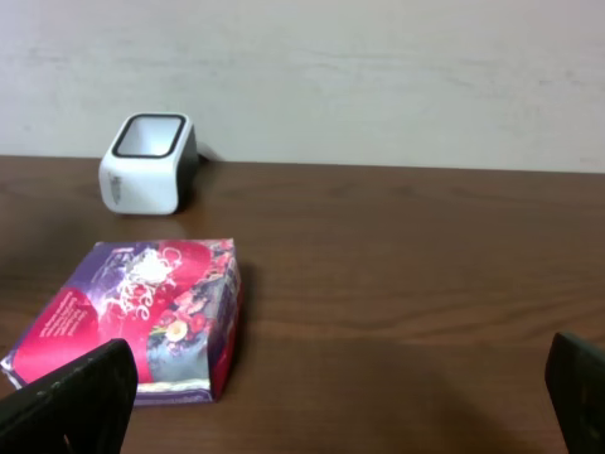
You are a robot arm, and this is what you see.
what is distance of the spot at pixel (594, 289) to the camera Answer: 344 mm
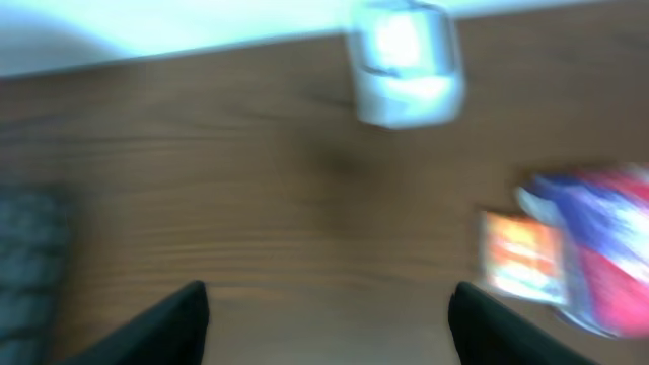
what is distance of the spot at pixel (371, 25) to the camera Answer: 355 mm
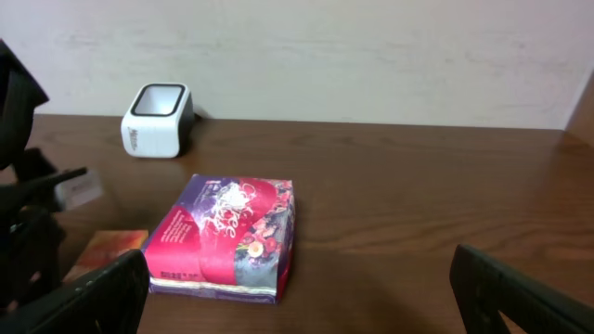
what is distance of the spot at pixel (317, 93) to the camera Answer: 566 mm
